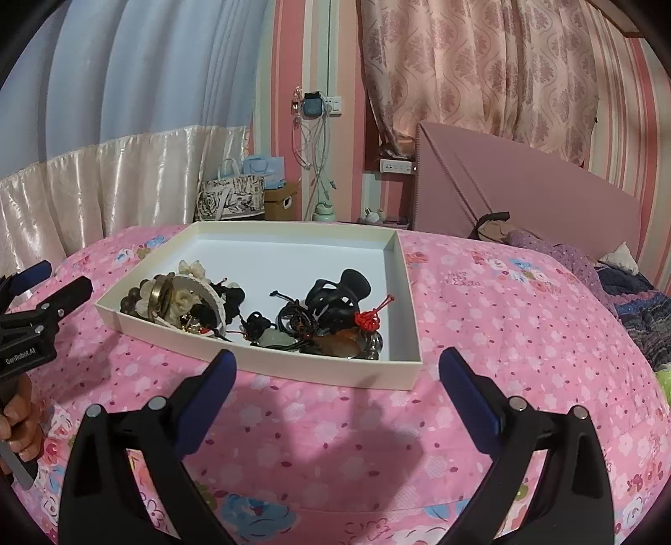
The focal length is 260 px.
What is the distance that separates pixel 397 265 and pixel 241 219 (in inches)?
26.88

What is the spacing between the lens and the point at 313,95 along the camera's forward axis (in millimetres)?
940

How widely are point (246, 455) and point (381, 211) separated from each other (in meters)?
1.190

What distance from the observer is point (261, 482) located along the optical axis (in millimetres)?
110

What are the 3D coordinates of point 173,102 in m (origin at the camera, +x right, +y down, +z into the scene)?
(-0.461, -0.492, 0.501)

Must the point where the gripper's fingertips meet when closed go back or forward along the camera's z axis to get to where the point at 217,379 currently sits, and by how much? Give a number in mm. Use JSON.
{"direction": "back", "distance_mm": 43}

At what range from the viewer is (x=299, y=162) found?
1127mm

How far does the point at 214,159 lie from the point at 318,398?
0.989 m

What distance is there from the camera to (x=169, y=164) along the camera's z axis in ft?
1.913

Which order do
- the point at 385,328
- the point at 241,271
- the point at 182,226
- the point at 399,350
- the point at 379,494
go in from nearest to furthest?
the point at 379,494, the point at 399,350, the point at 385,328, the point at 241,271, the point at 182,226

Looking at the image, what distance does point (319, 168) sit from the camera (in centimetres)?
113.2

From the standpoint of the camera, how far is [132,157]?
0.450 metres

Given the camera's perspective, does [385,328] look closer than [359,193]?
Yes

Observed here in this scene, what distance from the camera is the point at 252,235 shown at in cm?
38.6

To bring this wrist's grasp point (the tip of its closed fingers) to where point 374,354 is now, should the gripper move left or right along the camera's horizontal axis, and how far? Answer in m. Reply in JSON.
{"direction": "right", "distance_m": 0.028}

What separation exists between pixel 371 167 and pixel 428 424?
1.136 m

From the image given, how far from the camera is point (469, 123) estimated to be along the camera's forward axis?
93.2 centimetres

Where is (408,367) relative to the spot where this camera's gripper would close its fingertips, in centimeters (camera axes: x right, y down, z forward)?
(4.7, 2.5, 3.0)

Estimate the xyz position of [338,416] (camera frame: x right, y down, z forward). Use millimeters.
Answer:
(2, 95, 156)

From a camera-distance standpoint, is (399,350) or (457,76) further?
(457,76)

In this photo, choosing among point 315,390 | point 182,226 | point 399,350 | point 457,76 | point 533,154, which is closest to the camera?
point 315,390

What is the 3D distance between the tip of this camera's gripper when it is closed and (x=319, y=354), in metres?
0.073

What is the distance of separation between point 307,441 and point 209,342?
0.100 metres

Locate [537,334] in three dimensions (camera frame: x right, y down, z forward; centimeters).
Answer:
(21.5, 6.2, 20.8)

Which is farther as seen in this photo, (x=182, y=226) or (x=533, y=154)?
(x=533, y=154)

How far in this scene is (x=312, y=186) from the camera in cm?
117.7

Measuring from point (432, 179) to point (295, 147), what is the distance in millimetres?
635
